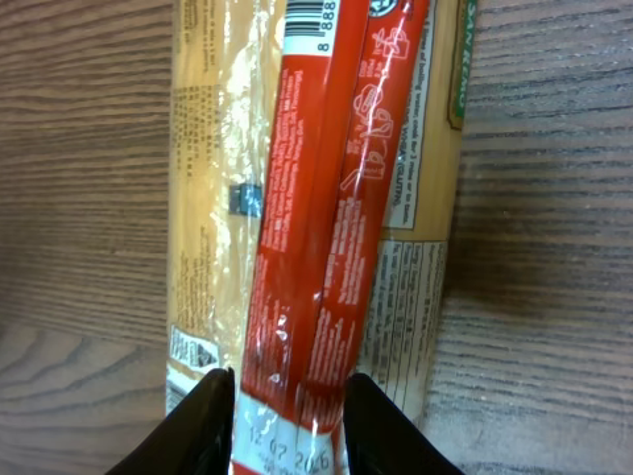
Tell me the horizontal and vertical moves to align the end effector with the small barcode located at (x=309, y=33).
0.2 inches right; 2.9 inches up
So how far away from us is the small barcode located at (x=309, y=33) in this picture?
3.5 inches
